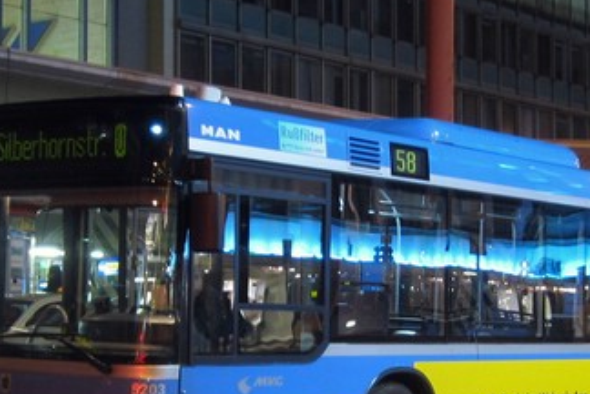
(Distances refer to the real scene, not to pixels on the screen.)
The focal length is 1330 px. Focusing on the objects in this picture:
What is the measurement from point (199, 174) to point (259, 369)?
1.56 m

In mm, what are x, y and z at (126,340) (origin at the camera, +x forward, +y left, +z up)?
(9423, 1166, -1000)

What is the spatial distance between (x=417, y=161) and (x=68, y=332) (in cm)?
352

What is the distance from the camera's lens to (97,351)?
31.1 feet

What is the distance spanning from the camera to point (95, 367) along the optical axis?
9379mm

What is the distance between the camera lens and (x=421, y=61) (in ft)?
161

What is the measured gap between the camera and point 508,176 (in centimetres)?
1251

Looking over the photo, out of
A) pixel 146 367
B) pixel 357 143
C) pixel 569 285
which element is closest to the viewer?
pixel 146 367

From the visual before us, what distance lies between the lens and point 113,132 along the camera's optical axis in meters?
9.74

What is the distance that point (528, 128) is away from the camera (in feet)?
181

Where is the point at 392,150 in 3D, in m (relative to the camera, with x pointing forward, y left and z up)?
(11.32, -0.83, 0.40)

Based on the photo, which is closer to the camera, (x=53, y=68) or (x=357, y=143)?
(x=357, y=143)

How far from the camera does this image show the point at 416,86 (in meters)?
49.0

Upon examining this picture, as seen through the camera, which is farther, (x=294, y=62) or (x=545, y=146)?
(x=294, y=62)

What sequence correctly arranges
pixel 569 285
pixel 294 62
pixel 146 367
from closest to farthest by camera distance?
pixel 146 367 < pixel 569 285 < pixel 294 62

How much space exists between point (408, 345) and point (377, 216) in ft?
3.73

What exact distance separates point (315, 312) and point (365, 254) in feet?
2.66

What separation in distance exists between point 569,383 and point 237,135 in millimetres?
4946

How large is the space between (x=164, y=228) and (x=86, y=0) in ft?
90.5

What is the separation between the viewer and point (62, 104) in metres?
10.0

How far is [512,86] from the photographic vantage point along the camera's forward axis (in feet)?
175

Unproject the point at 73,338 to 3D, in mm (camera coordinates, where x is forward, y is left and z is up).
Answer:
(9569, 1549, -998)

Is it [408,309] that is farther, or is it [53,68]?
[53,68]
